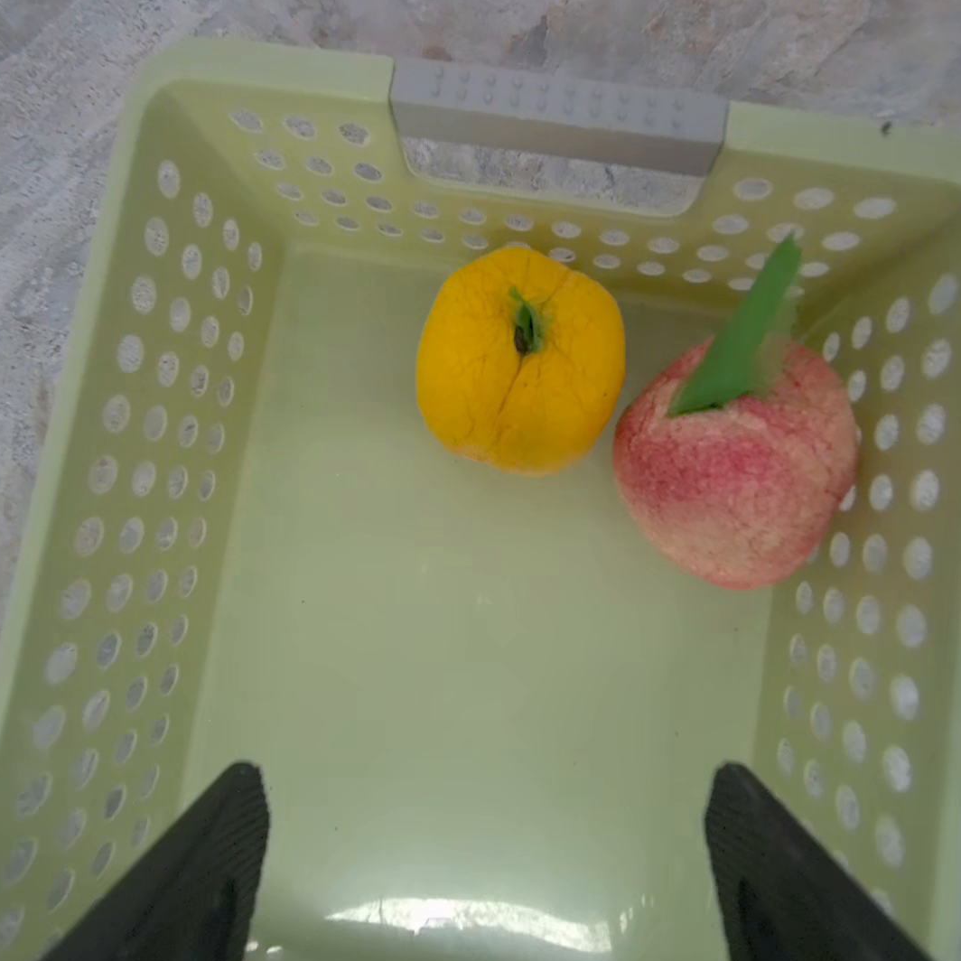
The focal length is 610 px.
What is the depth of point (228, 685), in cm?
21.7
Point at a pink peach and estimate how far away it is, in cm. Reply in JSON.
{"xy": [733, 473], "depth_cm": 16.0}
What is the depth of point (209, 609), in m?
0.217
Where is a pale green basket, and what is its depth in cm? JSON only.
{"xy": [104, 436], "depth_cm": 15.8}
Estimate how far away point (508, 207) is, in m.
0.184
